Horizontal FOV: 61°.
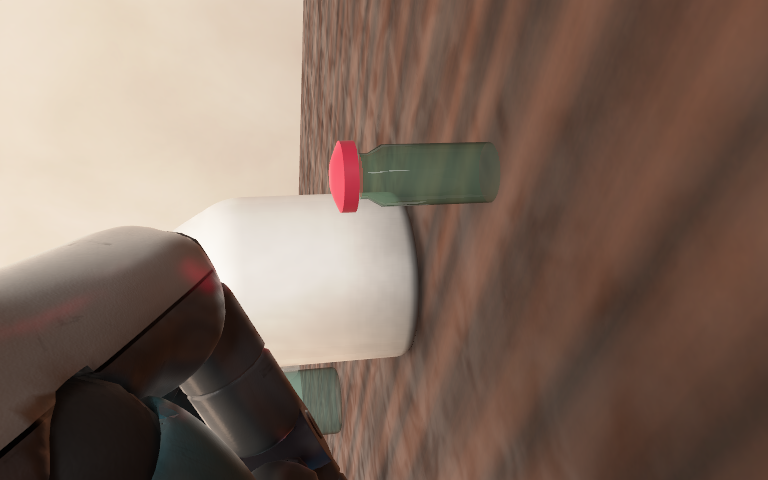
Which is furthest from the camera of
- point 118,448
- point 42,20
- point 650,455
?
point 42,20

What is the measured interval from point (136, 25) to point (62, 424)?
3.798 feet

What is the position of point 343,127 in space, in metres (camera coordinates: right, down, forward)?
(-0.036, -0.101, 0.589)

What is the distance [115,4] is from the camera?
1.077 m

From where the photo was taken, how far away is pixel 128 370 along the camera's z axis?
104mm

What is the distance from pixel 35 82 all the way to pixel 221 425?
3.900ft

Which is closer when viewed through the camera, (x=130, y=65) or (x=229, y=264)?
(x=229, y=264)

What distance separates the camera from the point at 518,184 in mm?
214

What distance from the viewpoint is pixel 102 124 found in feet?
4.068

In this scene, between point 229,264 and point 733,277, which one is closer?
point 733,277

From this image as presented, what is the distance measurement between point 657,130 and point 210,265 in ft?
0.343

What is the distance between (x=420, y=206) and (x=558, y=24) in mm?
164

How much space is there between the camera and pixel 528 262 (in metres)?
0.209

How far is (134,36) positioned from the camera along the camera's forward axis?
112.3 centimetres

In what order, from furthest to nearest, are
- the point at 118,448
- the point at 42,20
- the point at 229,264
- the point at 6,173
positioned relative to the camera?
1. the point at 6,173
2. the point at 42,20
3. the point at 229,264
4. the point at 118,448

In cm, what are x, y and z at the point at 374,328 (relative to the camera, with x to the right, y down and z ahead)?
(-0.5, 4.6, 34.2)

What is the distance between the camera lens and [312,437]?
17.0 cm

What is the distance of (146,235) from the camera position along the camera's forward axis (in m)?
0.140

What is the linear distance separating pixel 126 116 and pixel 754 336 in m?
1.273

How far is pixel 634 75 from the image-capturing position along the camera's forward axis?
5.80 inches

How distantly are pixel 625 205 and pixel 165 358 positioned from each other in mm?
106

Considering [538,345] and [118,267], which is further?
[538,345]

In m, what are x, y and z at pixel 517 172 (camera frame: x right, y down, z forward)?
(0.044, -0.022, 0.214)
